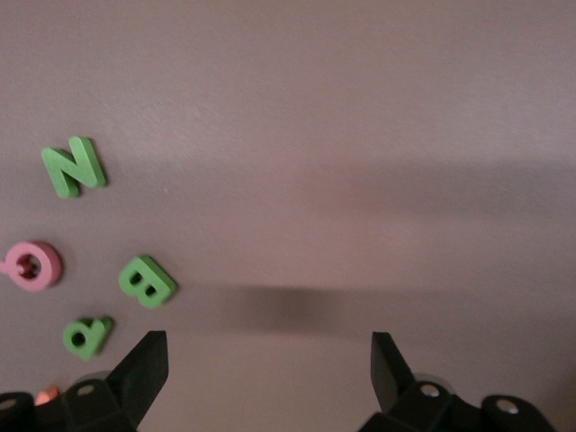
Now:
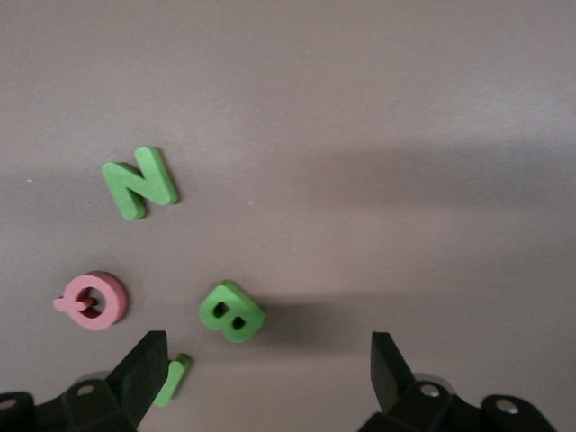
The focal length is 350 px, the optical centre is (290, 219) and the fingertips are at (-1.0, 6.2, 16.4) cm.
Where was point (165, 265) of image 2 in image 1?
[93, 239]
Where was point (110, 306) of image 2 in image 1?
[45, 271]
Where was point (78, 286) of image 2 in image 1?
[18, 252]
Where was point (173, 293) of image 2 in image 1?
[99, 263]
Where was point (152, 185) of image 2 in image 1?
[82, 170]
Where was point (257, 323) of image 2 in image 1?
[166, 292]
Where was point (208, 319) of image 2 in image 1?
[126, 286]
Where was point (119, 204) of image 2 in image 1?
[54, 184]
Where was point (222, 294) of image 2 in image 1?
[138, 266]
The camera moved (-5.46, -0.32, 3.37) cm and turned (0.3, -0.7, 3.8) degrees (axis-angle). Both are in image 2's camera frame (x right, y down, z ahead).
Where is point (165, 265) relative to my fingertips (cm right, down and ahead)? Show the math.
In image 1: (93, 239)
Lens distortion: small
Corrected for the turn = (93, 239) rotated by (-0.3, 0.7, -3.8) degrees = (100, 253)
Shift in x = 100 - 165 = -65 px
Pixels from centre = 100 - 290 = -190 px
Depth = (focal length · move right - pixels from centre · move ahead) / shift = (350 · (-5.46) - (-190) · 3.37) / (-65) = (-1911 - (-640.3)) / (-65) = -1270.7 / (-65) = 19.5 cm
Right of the camera = (x - centre x) · depth / focal length = (165 - 290) · 19.5 / 350 = -7.0 cm
Down from the camera = (y - centre y) · depth / focal length = (265 - 219) · 19.5 / 350 = 2.6 cm
From the fingertips = (right, down, depth) - fingertips = (-7.0, 2.6, 19.5) - (-1.0, 6.2, 16.4) = (-6.0, -3.6, 3.1) cm
Is that point where the fingertips would close? no
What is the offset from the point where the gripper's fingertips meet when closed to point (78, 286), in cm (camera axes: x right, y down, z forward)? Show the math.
In image 1: (18, 252)
Lens distortion: small
Corrected for the turn = (18, 252) rotated by (-0.3, 0.7, -3.8) degrees = (27, 271)
Shift in x = 27 - 78 = -51 px
Pixels from centre = 27 - 290 = -263 px
Depth = (focal length · move right - pixels from centre · move ahead) / shift = (350 · (-5.46) - (-263) · 3.37) / (-51) = (-1911 - (-886.31)) / (-51) = -1024.69 / (-51) = 20.1 cm
Right of the camera ≈ -12.4 cm
Down from the camera ≈ 3.9 cm
From the fingertips = (right, down, depth) - fingertips = (-12.4, 3.9, 20.1) - (-1.0, 6.2, 16.4) = (-11.4, -2.3, 3.7) cm
Is that point where the fingertips would close? no
